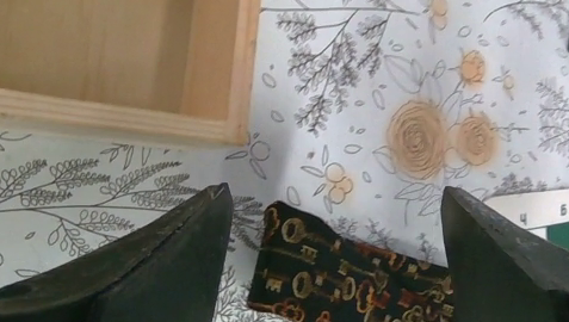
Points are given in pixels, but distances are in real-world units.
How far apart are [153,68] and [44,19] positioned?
3.7cm

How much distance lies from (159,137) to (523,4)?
9.48 inches

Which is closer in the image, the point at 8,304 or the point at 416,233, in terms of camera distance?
the point at 8,304

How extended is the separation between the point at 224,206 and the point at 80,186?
6.6 centimetres

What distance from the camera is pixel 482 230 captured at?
0.104 m

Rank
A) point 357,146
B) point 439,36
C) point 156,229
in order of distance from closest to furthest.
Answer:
point 156,229 → point 357,146 → point 439,36

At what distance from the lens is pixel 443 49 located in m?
0.257

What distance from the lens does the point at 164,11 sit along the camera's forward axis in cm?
19.1

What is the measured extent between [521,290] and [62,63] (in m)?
0.157

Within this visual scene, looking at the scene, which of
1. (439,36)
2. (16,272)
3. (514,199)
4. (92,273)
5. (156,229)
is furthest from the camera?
(514,199)

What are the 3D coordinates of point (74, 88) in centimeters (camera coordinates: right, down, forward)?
(-7.0, -2.4, 17.9)

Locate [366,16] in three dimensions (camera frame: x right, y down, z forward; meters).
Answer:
(0.039, -0.068, 0.235)

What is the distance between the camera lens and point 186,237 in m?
0.110

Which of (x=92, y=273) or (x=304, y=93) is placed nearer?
(x=92, y=273)

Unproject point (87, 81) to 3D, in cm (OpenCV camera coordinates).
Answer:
(-6.6, -2.7, 18.0)

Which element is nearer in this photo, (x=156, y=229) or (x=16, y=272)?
(x=156, y=229)

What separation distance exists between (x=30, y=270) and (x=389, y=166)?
0.492 feet

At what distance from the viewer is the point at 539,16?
293mm

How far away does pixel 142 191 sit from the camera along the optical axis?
0.192 m

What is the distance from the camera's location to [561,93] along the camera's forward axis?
30.1 cm

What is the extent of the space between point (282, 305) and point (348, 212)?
56mm

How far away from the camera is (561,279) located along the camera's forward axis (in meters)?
0.077

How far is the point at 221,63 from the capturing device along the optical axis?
15.9 cm
